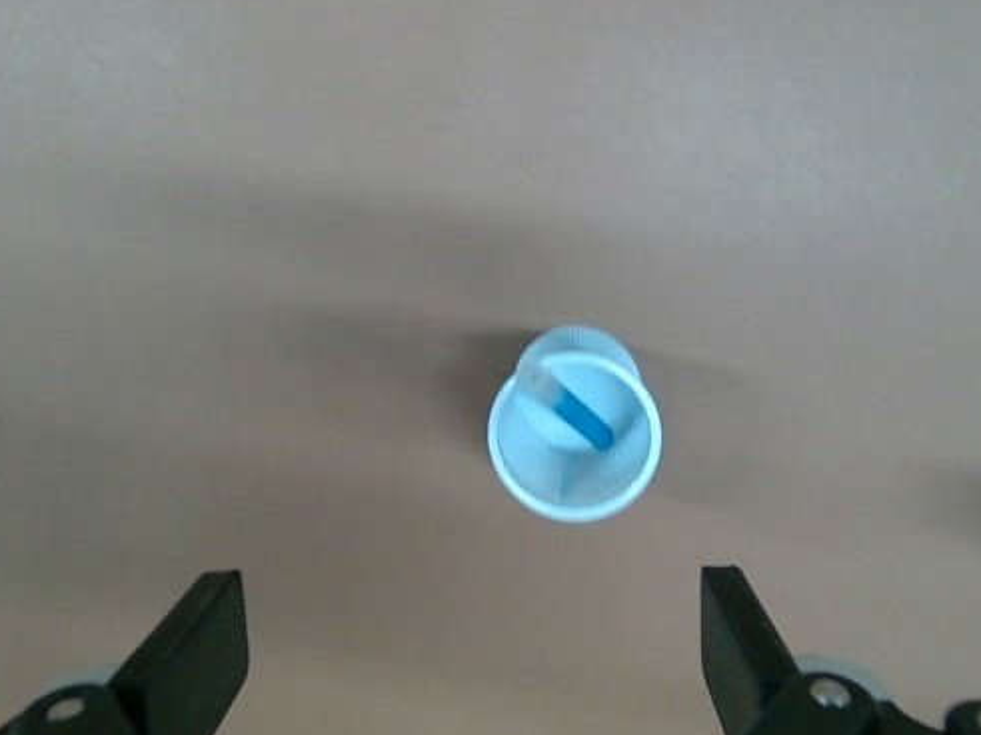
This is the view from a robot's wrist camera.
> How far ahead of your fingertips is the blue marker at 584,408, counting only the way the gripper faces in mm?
approx. 312 millimeters
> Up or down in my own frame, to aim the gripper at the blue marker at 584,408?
down
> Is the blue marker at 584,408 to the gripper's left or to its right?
right
